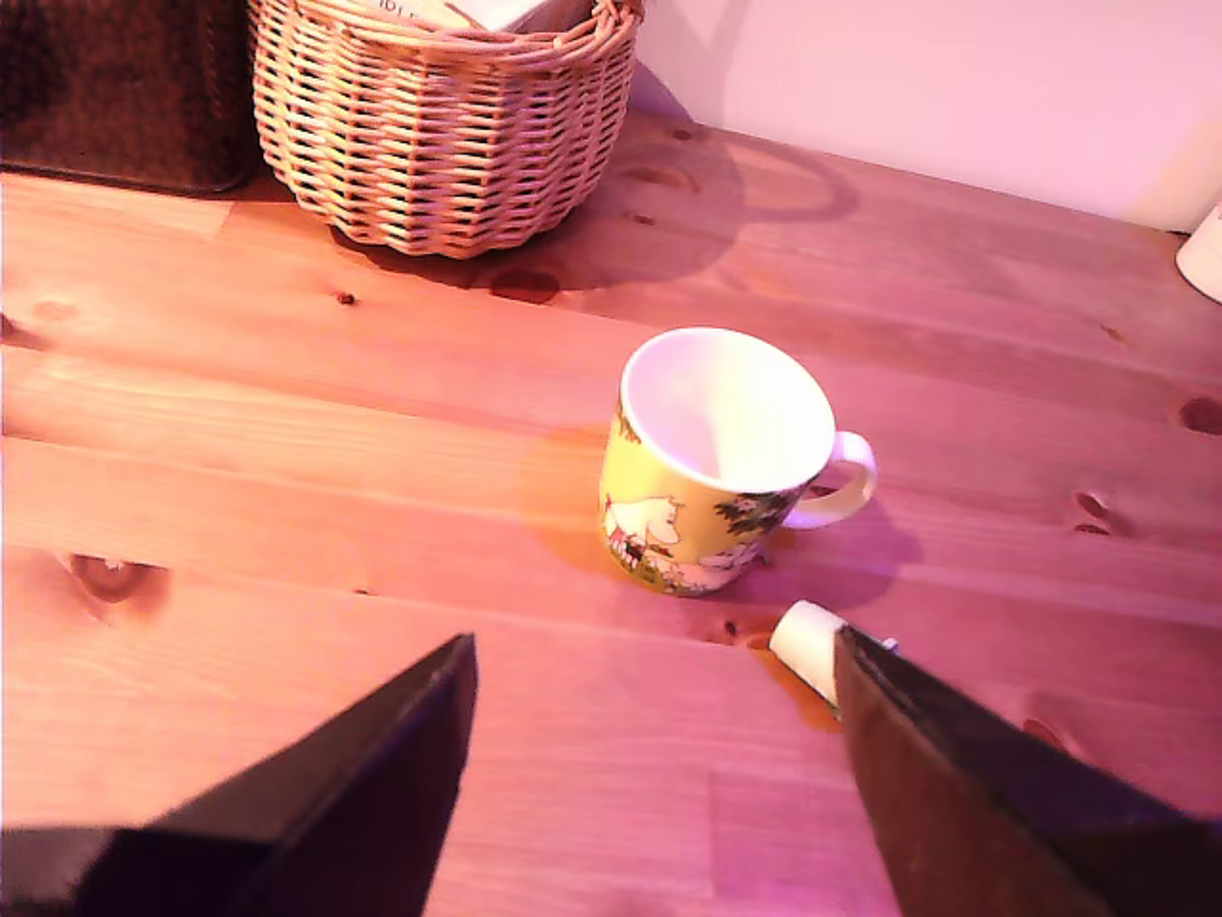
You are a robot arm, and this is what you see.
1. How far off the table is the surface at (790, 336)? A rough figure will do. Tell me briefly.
Its height is 0 cm.
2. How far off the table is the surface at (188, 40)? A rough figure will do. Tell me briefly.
Its height is 8 cm.
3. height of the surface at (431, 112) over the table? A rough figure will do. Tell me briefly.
Its height is 10 cm.
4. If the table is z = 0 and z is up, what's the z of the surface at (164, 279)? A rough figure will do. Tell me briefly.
Its height is 0 cm.
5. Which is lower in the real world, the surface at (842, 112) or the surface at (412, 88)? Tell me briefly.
It's the surface at (842, 112).
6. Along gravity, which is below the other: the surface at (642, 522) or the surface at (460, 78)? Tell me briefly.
The surface at (642, 522) is lower.
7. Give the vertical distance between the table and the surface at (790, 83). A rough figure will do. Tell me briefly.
Its height is 4 cm.
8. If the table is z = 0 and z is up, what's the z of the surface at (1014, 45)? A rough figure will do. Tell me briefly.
Its height is 10 cm.
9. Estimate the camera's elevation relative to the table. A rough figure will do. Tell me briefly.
The camera is at 30 cm.
